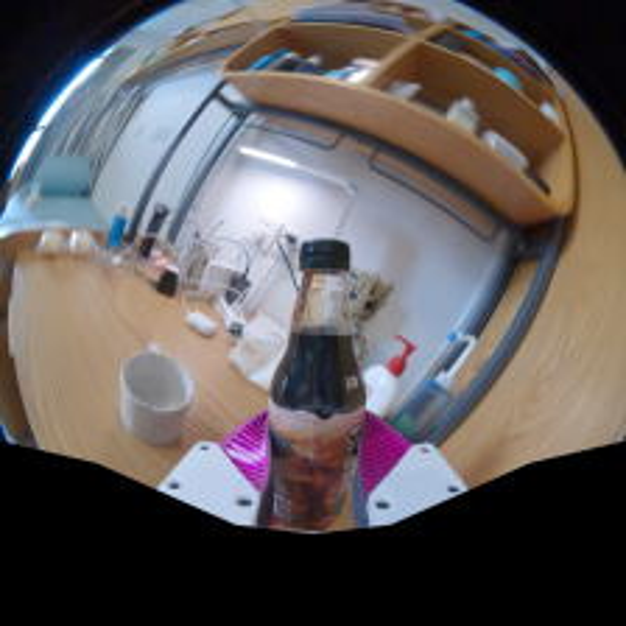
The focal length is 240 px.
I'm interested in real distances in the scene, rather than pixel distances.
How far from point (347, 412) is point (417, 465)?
0.131 ft

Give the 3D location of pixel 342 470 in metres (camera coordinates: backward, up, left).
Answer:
(-0.107, -0.083, -0.014)

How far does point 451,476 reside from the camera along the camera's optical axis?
6.4 cm

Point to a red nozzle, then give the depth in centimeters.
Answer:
(398, 370), 34.2 centimeters

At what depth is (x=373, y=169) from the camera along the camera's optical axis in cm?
42.5

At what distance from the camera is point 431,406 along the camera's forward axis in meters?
0.381

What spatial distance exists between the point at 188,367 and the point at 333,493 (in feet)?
1.004

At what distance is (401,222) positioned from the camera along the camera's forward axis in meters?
0.536

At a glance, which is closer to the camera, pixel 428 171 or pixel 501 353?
pixel 501 353

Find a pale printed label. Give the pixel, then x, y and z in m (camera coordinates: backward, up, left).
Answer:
(314, 465), at (-0.102, -0.075, 0.000)

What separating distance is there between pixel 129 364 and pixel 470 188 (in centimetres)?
61.7

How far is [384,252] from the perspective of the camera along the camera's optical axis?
1.828 feet

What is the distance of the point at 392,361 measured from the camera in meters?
0.348

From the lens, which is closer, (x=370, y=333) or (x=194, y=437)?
(x=194, y=437)

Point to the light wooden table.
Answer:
[85, 322]

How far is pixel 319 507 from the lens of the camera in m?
0.109

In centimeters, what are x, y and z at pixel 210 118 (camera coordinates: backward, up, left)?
(-59.9, 69.3, 37.2)

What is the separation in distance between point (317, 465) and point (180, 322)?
41.5 centimetres

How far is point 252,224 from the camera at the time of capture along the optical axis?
0.630 meters

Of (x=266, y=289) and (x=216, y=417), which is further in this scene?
(x=266, y=289)
